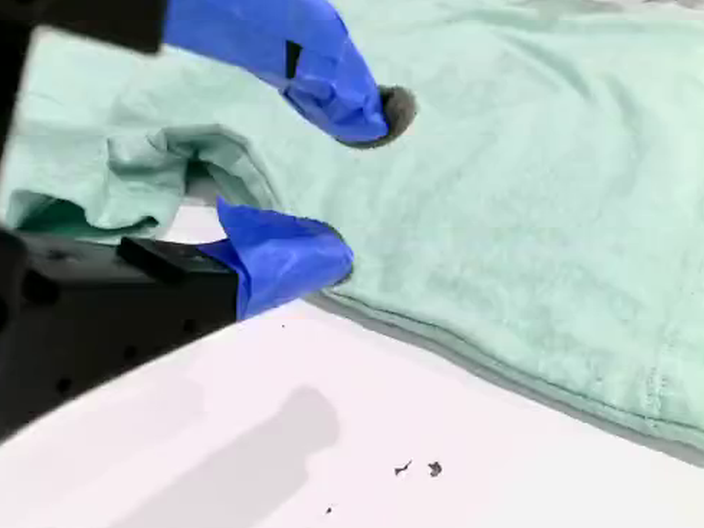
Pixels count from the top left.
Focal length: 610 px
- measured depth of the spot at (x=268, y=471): 0.133 meters
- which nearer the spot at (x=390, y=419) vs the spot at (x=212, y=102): the spot at (x=390, y=419)
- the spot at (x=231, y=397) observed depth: 0.147 meters
